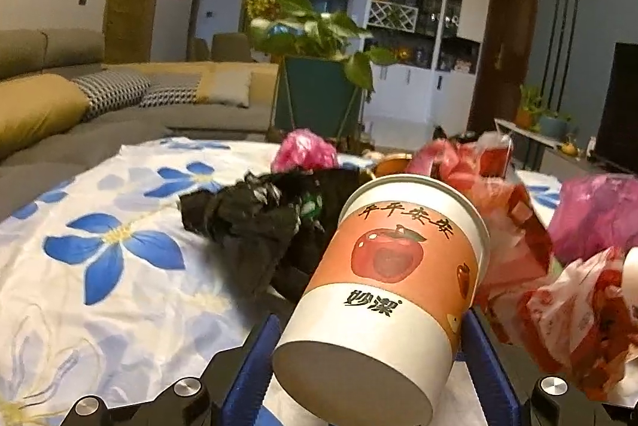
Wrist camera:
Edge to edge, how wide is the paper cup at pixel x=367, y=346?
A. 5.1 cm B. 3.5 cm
A. 5.1 cm
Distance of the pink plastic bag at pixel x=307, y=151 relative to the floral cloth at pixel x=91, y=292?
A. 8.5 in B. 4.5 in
A. 8.5 in
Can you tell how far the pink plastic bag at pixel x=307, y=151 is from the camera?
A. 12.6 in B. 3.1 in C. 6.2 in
A. 12.6 in
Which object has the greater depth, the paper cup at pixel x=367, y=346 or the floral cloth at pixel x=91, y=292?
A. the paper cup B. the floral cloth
B. the floral cloth
